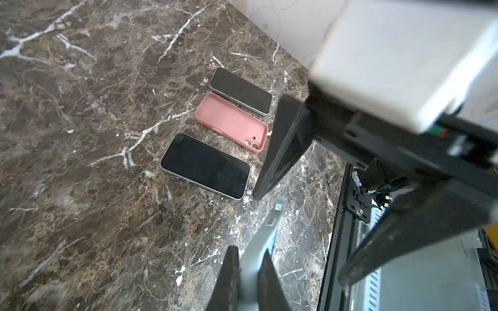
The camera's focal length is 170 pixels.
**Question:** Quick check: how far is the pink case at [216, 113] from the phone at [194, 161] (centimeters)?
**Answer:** approx 11.0 centimeters

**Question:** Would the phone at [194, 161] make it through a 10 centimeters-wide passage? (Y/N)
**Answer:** Y

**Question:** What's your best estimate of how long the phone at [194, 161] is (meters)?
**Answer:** 0.147 meters, roughly.

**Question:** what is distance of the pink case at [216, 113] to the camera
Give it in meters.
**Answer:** 0.357 meters or so.

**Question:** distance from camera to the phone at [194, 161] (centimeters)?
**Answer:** About 29.9 centimeters from the camera.

